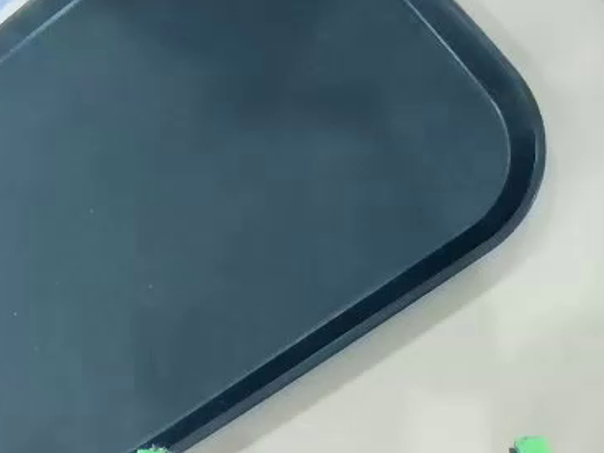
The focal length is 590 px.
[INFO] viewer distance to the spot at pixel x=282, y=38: 11.3 in
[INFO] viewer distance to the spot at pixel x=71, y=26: 12.4 in
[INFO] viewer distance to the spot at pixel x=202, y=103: 11.3 in
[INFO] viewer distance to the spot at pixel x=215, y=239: 10.6 in
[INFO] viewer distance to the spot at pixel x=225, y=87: 11.3 in
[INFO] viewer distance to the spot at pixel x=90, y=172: 11.4 in
